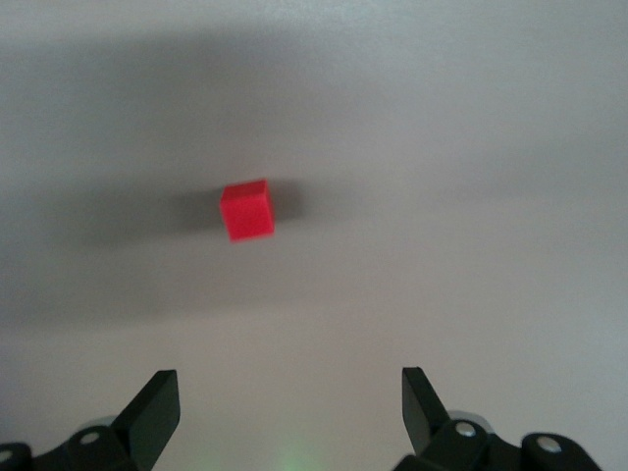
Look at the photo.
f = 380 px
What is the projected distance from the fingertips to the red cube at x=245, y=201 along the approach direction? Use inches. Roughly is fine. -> 5
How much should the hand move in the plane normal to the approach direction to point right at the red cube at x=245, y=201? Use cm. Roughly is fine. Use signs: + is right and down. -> (-4, -7)
